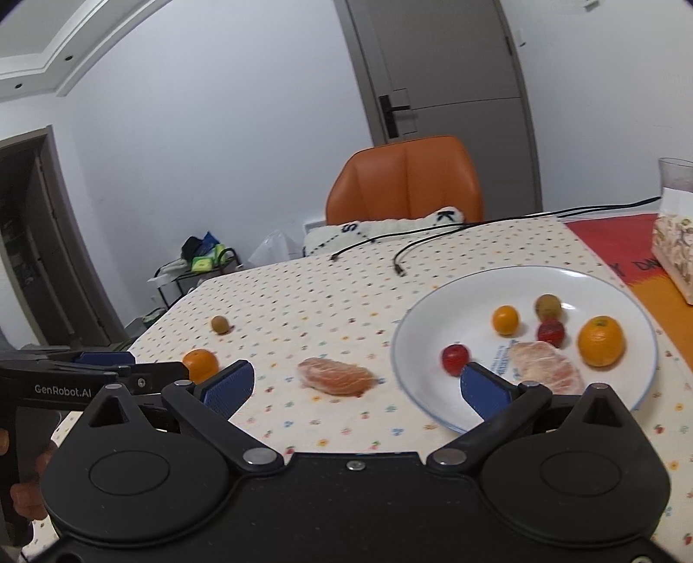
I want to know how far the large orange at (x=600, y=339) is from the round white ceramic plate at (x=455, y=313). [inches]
5.4 in

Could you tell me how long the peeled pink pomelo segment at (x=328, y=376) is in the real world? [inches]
2.6 in

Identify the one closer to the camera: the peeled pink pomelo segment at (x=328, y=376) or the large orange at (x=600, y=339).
The large orange

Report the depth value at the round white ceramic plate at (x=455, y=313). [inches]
11.3 in

